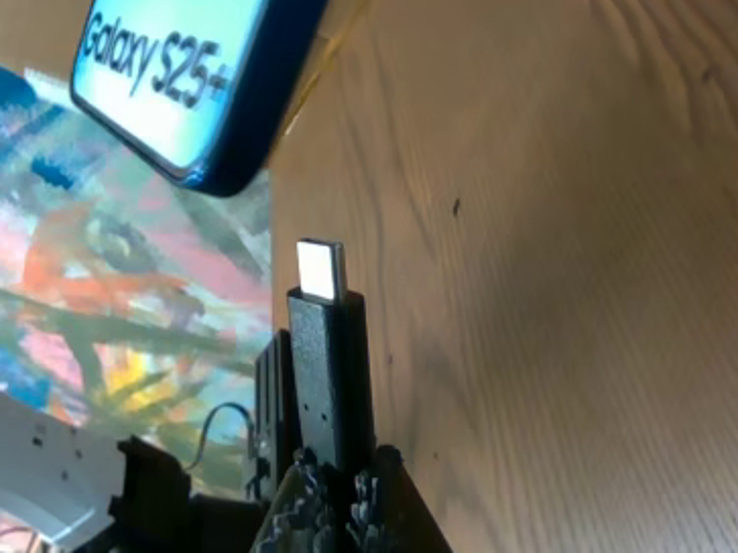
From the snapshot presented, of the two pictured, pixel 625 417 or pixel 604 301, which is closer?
pixel 625 417

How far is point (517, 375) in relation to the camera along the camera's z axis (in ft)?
1.208

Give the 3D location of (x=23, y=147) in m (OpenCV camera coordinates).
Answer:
(-0.491, -0.183, 0.901)

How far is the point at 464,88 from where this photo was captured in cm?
51.1

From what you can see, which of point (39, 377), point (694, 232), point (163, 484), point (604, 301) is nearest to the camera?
point (694, 232)

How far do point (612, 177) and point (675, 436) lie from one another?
0.451 ft

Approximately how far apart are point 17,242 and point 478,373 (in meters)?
0.891

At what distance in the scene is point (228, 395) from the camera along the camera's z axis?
1362 millimetres

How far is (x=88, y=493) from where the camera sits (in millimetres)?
411

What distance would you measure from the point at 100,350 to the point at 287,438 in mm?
807

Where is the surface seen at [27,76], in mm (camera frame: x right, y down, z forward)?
(-443, -259, 822)

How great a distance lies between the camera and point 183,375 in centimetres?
130.1

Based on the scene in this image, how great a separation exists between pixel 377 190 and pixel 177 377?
0.854 metres

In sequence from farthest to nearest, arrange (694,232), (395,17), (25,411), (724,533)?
(395,17)
(25,411)
(694,232)
(724,533)

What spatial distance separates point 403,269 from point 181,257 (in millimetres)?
665

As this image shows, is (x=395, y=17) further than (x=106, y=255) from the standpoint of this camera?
No

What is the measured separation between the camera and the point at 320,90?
830mm

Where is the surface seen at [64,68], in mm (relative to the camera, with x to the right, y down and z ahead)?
(-389, -266, 812)

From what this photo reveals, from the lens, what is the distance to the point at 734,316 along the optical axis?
0.888 feet

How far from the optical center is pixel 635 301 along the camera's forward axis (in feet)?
1.034

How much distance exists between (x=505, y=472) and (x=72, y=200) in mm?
840

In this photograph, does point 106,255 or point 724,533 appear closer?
point 724,533

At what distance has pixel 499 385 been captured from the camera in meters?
0.378
